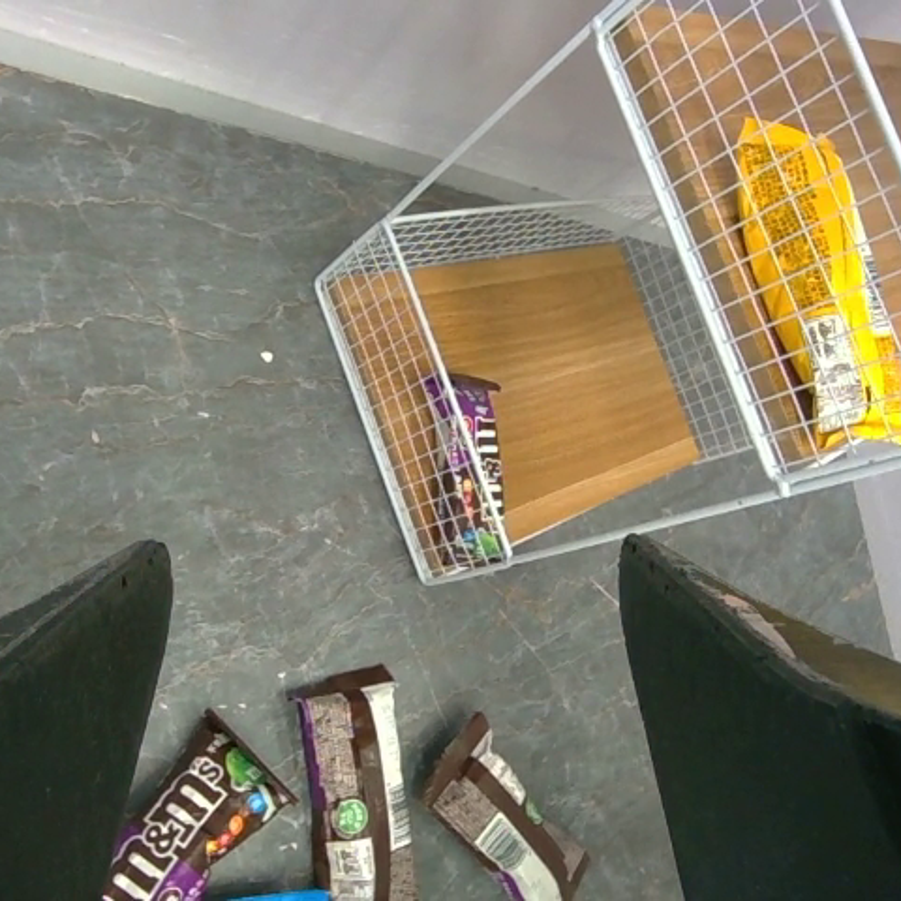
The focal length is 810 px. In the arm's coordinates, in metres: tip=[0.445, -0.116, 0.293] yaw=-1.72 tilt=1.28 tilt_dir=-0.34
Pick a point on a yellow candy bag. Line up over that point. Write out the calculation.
Yellow candy bag: pixel (811, 261)
Where the gripper would land: (69, 669)
Error right in the picture: about 0.187 m
Error up in the picture: about 0.132 m
Picture right, in the arm's axes = (cos(yaw), sin(yaw)) = (cos(-1.72), sin(-1.72)) = (-0.149, -0.989)
Picture up, in the arm's axes = (-sin(yaw), cos(yaw)) = (0.989, -0.149)
Move = error right * picture right + error up * picture up = 0.187 * (-0.149, -0.989) + 0.132 * (0.989, -0.149) = (0.103, -0.205) m
Target = tip + move = (0.445, -0.116) + (0.103, -0.205) = (0.548, -0.321) m
Length of the move = sqrt(0.103^2 + (-0.205)^2) = 0.229 m
Lined up before the move (within 0.02 m)? 0.229 >= 0.02, so no
